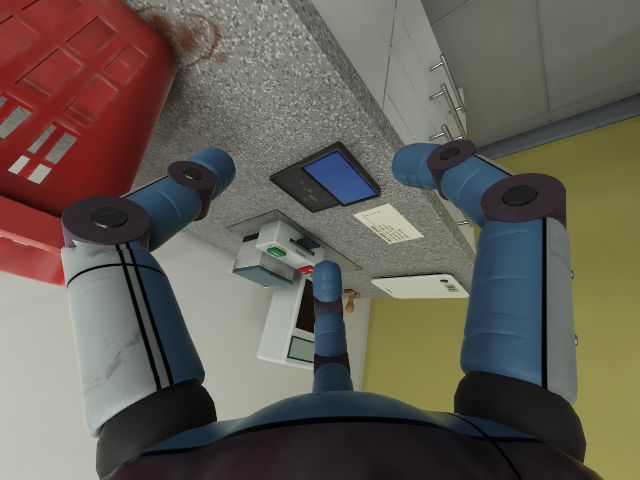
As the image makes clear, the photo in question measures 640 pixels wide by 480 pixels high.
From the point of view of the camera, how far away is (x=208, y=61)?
275 mm

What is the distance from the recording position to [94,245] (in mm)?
60

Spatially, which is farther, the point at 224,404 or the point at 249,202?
the point at 224,404

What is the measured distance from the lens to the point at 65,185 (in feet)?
0.56

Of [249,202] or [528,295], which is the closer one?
[528,295]

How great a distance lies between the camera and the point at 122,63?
29.1cm

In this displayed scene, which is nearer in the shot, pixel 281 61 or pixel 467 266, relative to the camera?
pixel 281 61

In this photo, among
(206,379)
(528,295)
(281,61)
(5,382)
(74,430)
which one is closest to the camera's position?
(528,295)

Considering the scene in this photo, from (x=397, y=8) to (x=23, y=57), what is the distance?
68.4 cm

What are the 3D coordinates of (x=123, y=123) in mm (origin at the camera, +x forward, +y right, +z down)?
(209, -157, -93)

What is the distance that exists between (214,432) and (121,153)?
23.5 cm

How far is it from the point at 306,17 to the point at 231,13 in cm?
6.6

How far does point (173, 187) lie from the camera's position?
84 millimetres

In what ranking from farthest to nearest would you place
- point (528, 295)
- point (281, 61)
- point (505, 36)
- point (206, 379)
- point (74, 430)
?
point (505, 36) > point (206, 379) > point (74, 430) > point (281, 61) > point (528, 295)

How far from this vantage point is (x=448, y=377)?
1017 millimetres

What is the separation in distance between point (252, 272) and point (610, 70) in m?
1.46

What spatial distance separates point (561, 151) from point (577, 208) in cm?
29.2

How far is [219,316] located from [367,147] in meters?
0.66

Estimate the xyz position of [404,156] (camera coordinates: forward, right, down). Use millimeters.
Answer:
(109, 35, -35)

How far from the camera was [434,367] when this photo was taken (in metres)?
1.06

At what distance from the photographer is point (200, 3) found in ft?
0.75

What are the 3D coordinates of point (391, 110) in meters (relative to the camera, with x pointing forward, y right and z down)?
(0.462, 0.126, -0.228)

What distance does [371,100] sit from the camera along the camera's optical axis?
1.017ft
